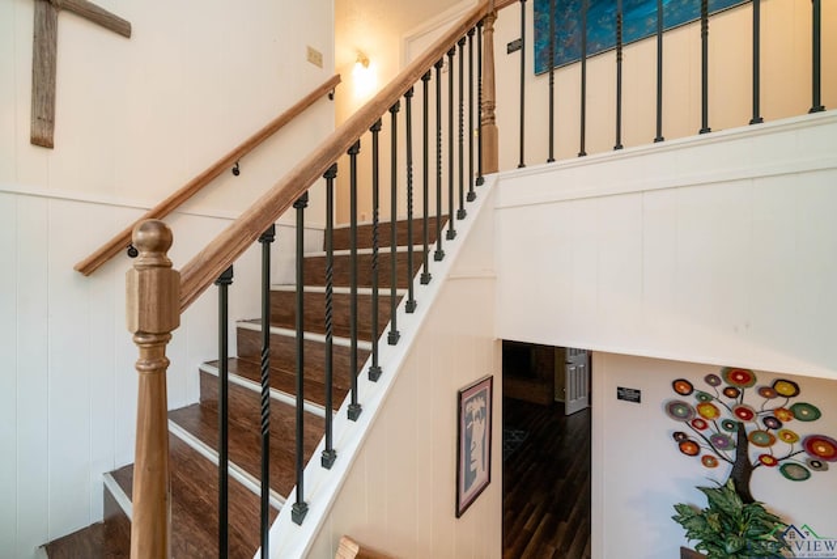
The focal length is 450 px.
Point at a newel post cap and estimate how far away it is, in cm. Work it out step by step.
Pixel: (152, 282)
Edge pixels: (152, 220), (152, 333)
Apparent size = 333 - 220 = 113 px
Actual size ~ 21.9 cm
Depth = focal length * actual size / apparent size = 450 * 21.9 / 113 = 87.2 cm
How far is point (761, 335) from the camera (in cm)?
140.9
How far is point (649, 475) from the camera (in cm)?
284.9
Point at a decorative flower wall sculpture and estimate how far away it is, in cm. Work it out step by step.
Pixel: (748, 427)
Edge pixels: (665, 402), (836, 454)
Apparent size = sqrt((836 - 665)**2 + (454 - 402)**2) = 179 px
Actual size ~ 101.6 cm
Depth = focal length * actual size / apparent size = 450 * 101.6 / 179 = 255.4 cm
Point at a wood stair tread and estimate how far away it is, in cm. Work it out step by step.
Pixel: (253, 433)
Edge pixels: (173, 410), (311, 453)
Apparent size = sqrt((311 - 173)**2 + (453 - 410)**2) = 145 px
Actual size ~ 53.1 cm
Depth = focal length * actual size / apparent size = 450 * 53.1 / 145 = 164.8 cm
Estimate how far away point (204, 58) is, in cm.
221.1
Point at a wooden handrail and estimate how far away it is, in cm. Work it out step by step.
Pixel: (202, 180)
Edge pixels: (79, 271), (338, 77)
Apparent size = sqrt((338 - 79)**2 + (271 - 77)**2) = 324 px
Actual size ~ 143.8 cm
Depth = focal length * actual size / apparent size = 450 * 143.8 / 324 = 199.7 cm
